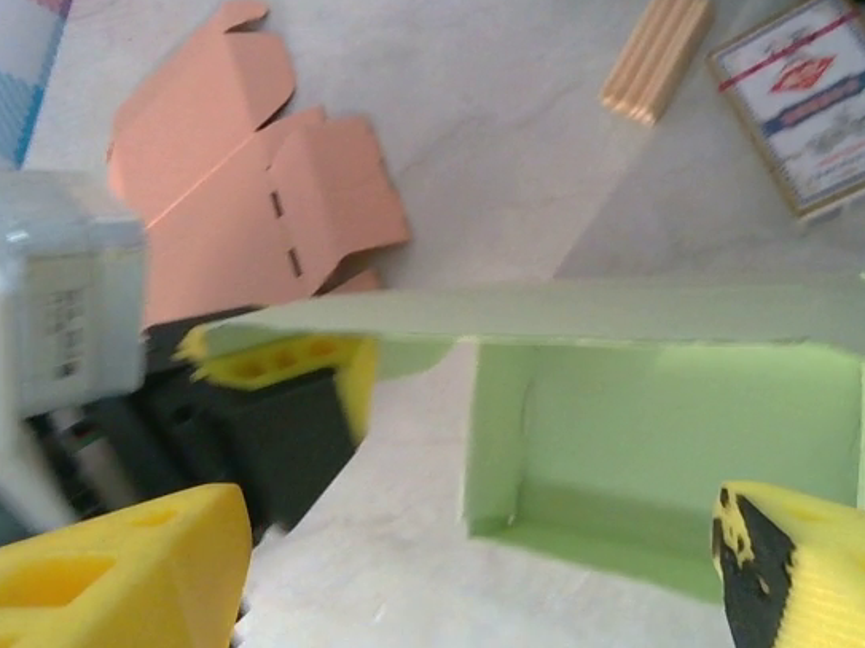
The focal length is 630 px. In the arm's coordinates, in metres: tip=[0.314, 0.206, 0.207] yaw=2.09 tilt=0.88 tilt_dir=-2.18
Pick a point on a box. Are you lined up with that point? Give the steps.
Box: pixel (843, 128)
Going straight down, the gripper lands at: (692, 492)
Offset right in the image: about 0.075 m
Offset up in the image: about 0.137 m
Image right, in the arm's axes = (cos(yaw), sin(yaw)) = (cos(2.09), sin(2.09)) = (-0.496, 0.868)
Image up, in the arm's axes = (-sin(yaw), cos(yaw)) = (-0.868, -0.496)
Move = offset right * image right + offset up * image up = 0.075 * (-0.496, 0.868) + 0.137 * (-0.868, -0.496) = (-0.156, -0.003) m
Target = tip + move = (0.314, 0.206) + (-0.156, -0.003) = (0.158, 0.203) m
Distance to move = sqrt((-0.156)^2 + (-0.003)^2) = 0.156 m
Lined up (within 0.02 m)? 0.156 >= 0.02, so no
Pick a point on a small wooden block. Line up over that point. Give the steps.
Small wooden block: pixel (652, 67)
Going straight down, the gripper lands at: (692, 492)
Offset right in the image: about 0.004 m
Offset up in the image: about 0.191 m
Image right, in the arm's axes = (cos(yaw), sin(yaw)) = (cos(2.09), sin(2.09)) = (-0.496, 0.868)
Image up, in the arm's axes = (-sin(yaw), cos(yaw)) = (-0.868, -0.496)
Move = offset right * image right + offset up * image up = 0.004 * (-0.496, 0.868) + 0.191 * (-0.868, -0.496) = (-0.168, -0.091) m
Target = tip + move = (0.314, 0.206) + (-0.168, -0.091) = (0.146, 0.115) m
Distance to move = sqrt((-0.168)^2 + (-0.091)^2) = 0.191 m
Lined up before moving (within 0.02 m)? 0.191 >= 0.02, so no
